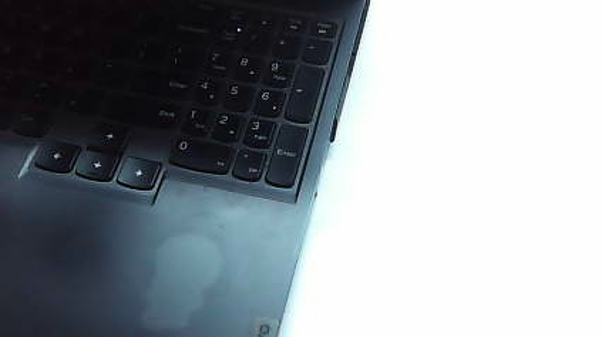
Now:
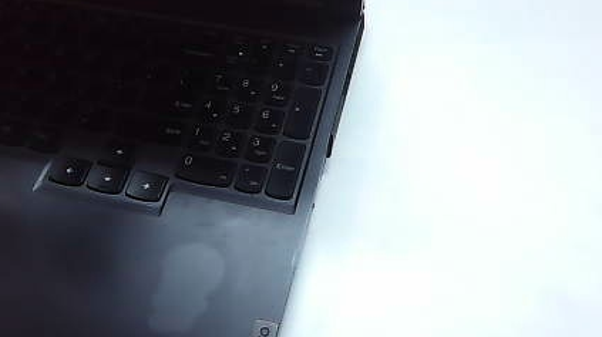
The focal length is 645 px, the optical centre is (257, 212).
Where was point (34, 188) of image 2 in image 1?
[20, 175]
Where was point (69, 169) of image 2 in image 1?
[56, 155]
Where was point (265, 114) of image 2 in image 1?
[265, 96]
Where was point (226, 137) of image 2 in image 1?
[224, 120]
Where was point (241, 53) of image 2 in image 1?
[239, 29]
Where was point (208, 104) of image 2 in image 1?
[204, 85]
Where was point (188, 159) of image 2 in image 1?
[183, 145]
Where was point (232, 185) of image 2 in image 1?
[230, 172]
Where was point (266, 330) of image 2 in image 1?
[266, 328]
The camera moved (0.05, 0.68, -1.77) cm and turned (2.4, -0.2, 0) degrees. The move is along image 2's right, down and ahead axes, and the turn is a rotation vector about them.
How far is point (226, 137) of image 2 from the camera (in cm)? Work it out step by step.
Match in image 1: (224, 120)
Lens distortion: small
Without the rotation = (224, 120) rotated by (-2.4, 0.2, 0) degrees = (226, 147)
Shift in y = 147 − 137 = 10 px
Pixels from centre = 147 − 212 = -65 px
Depth = (focal length × move down − pixels from centre × move ahead) ÷ shift = (645 × 0.68 − (-65) × (-1.77)) ÷ 10 = (438.6 − 115.05) ÷ 10 = 323.55 ÷ 10 = 32.4 cm
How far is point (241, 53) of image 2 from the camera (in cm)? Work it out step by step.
Match in image 1: (239, 29)
Lens distortion: small
Without the rotation = (239, 29) rotated by (-2.4, 0.2, 0) degrees = (241, 58)
Shift in y = 58 − 53 = 5 px, too small to triangulate
Depth by eye ≈ 36.2 cm
